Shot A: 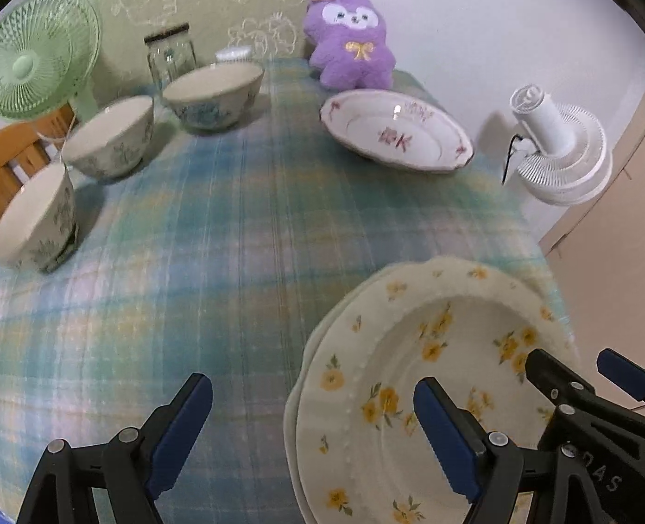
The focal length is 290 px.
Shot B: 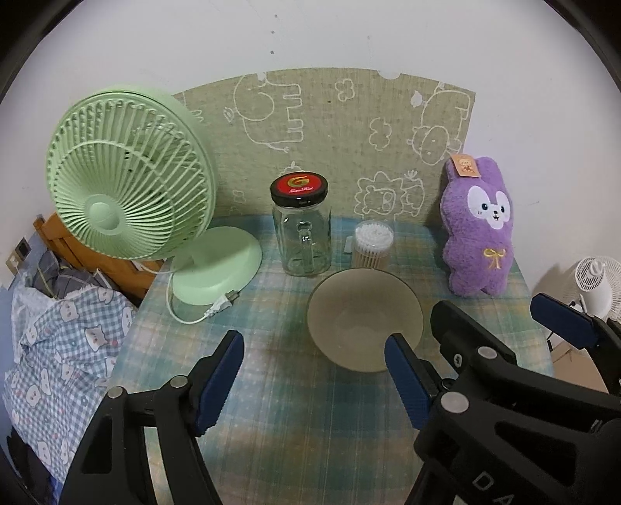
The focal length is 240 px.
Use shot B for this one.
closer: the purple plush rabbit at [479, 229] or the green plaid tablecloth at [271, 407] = the green plaid tablecloth
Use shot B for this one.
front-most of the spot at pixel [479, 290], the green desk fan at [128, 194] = the green desk fan at [128, 194]
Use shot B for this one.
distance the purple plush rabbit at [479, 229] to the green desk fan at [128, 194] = 410 mm
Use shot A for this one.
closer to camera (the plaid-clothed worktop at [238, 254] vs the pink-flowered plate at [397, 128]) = the plaid-clothed worktop
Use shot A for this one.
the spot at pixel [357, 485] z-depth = 105 mm
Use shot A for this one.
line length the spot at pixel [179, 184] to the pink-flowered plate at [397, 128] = 261 mm
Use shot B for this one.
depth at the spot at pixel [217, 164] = 373 mm
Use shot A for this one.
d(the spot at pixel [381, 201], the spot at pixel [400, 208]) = 19 mm
